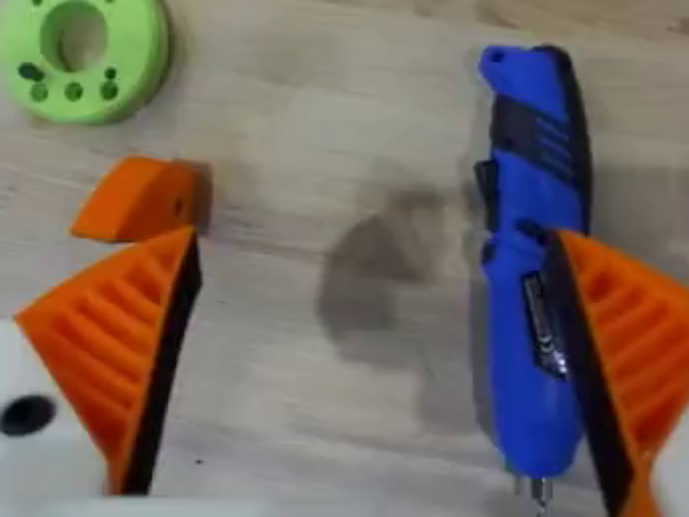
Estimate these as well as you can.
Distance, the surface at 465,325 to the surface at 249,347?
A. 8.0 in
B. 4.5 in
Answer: B. 4.5 in
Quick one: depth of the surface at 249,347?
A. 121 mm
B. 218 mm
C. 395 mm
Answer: C. 395 mm
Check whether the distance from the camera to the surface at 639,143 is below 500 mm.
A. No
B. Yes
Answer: B. Yes
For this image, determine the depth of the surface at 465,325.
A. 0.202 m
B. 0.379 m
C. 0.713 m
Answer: B. 0.379 m
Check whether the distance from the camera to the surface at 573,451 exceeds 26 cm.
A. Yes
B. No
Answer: A. Yes
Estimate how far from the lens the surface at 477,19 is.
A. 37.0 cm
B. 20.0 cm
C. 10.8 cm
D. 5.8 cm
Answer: A. 37.0 cm
